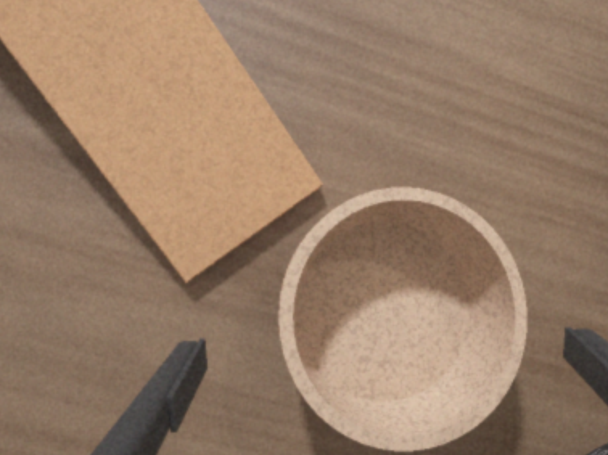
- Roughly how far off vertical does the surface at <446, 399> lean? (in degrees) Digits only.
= 11
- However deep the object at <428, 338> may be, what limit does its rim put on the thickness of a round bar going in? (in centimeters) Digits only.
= 7.2
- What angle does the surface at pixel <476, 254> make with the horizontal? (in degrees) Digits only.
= 82
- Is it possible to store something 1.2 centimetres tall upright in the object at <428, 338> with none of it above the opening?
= yep
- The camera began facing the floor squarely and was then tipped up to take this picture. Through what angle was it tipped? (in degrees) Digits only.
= 9
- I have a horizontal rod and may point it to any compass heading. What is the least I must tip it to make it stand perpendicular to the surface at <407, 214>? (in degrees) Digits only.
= 13
